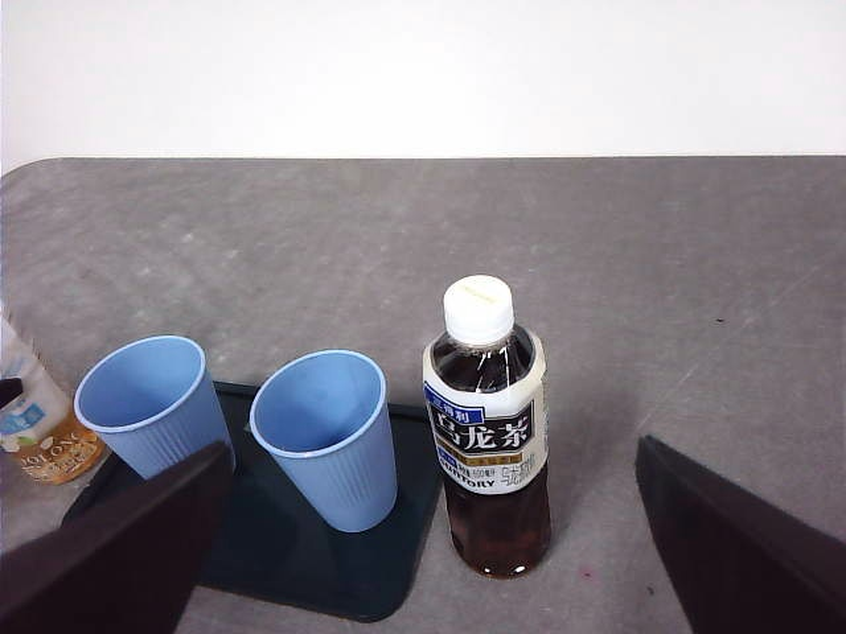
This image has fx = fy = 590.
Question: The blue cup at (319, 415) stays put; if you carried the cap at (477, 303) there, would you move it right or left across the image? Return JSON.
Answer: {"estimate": "left"}

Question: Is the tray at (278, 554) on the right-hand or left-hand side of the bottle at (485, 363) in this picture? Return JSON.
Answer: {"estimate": "left"}

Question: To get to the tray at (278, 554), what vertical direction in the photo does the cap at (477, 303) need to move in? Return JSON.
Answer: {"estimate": "down"}

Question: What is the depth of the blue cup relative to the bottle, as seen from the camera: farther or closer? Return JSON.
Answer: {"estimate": "farther"}

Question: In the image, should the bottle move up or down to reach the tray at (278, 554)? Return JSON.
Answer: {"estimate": "down"}

